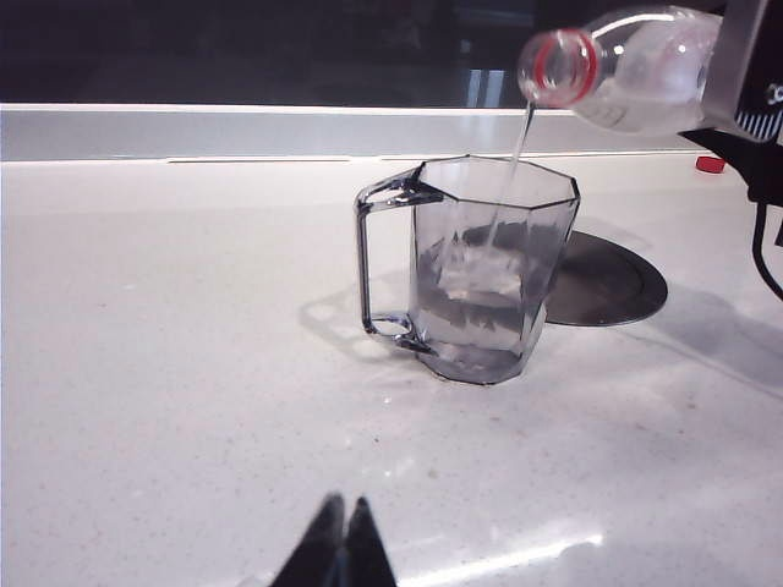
Prompt: How much do I need to move up or down, in my own frame, to center the gripper on the bottle at pixel column 629, row 72? [centimeters]
Response: Up: 4.5cm

Prompt: Estimate how much forward motion is left before the fingertips draw even with the bottle at pixel column 629, row 72. [centimeters]
Response: 20.6cm

Prompt: What direction, left or right, puts the gripper in line with the bottle at pixel column 629, row 72?
Response: Right

